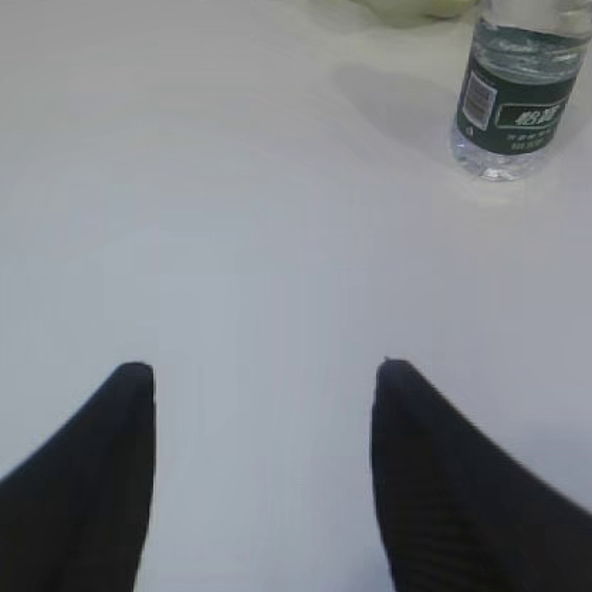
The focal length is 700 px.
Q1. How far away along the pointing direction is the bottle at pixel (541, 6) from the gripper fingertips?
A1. 25.8 centimetres.

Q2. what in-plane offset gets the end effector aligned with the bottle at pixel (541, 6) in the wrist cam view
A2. 13.8 centimetres to the right / 5.1 centimetres up.

